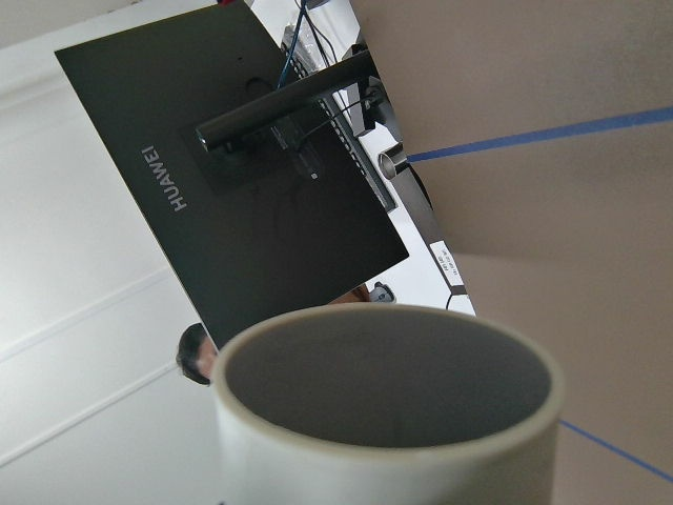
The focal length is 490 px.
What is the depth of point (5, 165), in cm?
211.6
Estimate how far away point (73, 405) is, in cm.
224.1
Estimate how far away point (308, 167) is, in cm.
74.0
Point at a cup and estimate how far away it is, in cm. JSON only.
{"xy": [353, 404], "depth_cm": 15.2}
